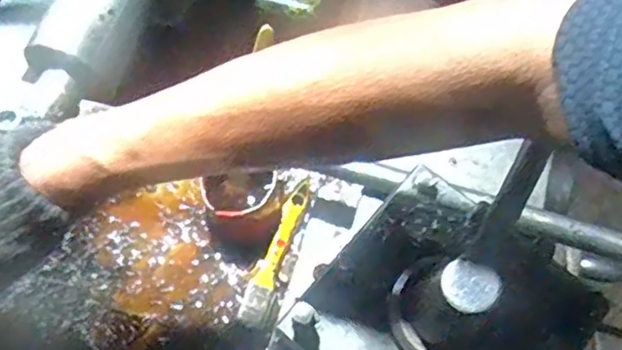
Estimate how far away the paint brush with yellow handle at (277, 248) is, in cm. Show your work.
Endpoints: (302, 180), (250, 327)
Actual size ≈ 13.1 cm
Size in the image = √((302 − 250)² + (327 − 180)²) = 156 px
Focal length ≈ 630 px
Distance from the camera = focal length × actual size ÷ size in the image = 630 × 13.1 ÷ 156 = 52.9 cm
